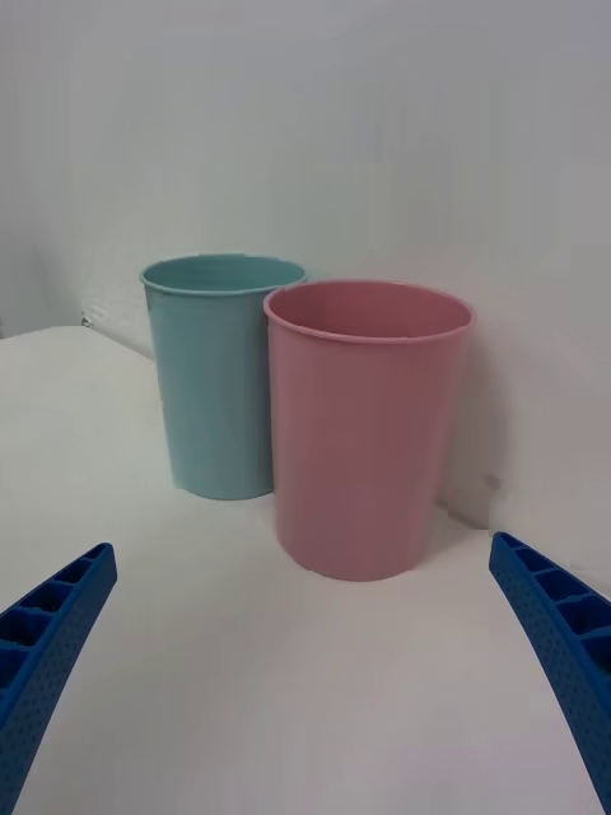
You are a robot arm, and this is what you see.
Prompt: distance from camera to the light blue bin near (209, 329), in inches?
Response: 16.7

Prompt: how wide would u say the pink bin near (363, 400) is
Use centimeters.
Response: 13.8

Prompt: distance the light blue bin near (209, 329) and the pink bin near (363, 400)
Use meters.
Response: 0.159

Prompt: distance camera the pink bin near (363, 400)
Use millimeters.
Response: 342

